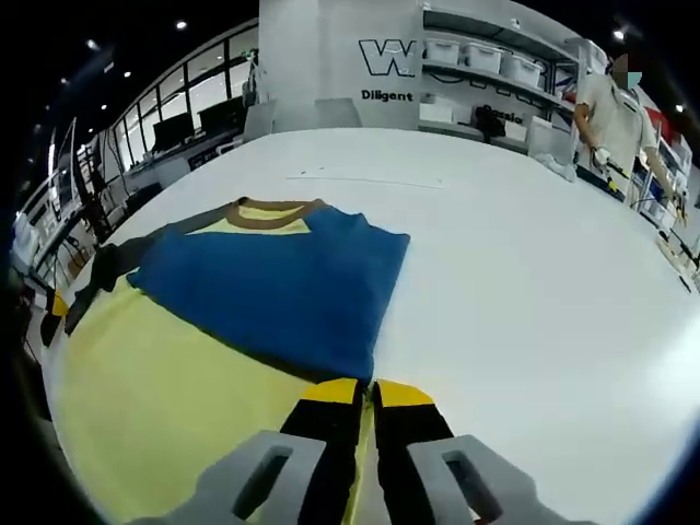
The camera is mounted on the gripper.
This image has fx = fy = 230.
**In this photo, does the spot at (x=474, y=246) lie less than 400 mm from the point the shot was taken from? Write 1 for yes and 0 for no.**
1

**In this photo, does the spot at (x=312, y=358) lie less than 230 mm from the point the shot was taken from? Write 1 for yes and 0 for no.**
1

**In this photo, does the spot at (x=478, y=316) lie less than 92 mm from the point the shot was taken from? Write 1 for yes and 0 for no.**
0

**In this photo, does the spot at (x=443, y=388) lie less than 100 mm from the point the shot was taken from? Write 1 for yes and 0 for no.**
0

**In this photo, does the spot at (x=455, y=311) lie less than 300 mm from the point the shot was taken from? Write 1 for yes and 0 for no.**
1

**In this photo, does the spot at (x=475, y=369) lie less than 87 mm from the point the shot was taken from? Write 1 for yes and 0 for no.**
0

